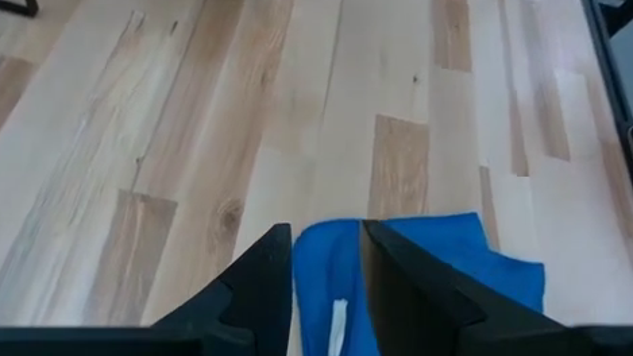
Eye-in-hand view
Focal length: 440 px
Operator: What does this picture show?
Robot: It shows a black gripper over a blue cloth on a light wooden surface.
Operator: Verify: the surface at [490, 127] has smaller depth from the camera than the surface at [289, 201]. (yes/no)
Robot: no
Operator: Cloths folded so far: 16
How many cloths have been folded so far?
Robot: 16 cloths
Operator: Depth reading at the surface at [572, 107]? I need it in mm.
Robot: The picture puts the surface at [572, 107] at a depth of 428 millimeters.
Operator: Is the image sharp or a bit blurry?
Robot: The image is a bit soft and blurry, though the main shapes are still clear.
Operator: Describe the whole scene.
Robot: A light wooden surface with darker brown patches fills most of the view. A bright blue cloth with a small white strip on it lies near the bottom, partly behind two black gripper fingers. Bits of dark objects show at the upper left and right edges.
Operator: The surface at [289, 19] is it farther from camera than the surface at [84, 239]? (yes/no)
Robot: yes
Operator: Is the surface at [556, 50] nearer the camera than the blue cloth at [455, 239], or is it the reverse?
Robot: Between the surface at [556, 50] and the blue cloth at [455, 239], the one closer to the camera is the blue cloth at [455, 239].
